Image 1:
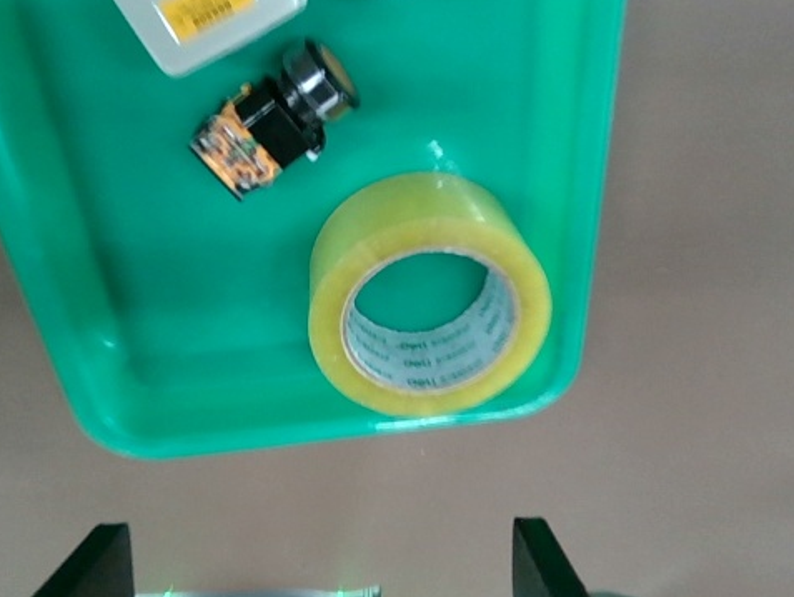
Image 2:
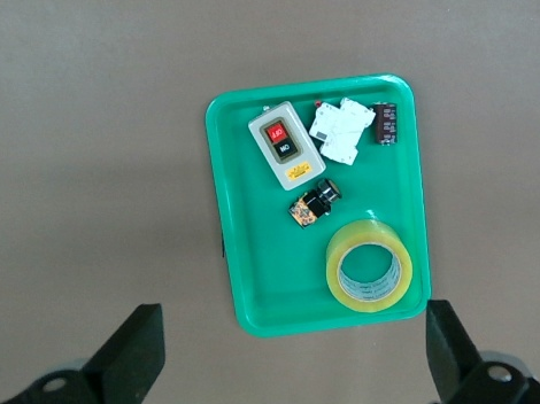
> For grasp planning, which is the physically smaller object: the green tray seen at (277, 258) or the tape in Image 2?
the tape
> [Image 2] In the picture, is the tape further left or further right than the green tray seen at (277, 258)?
right
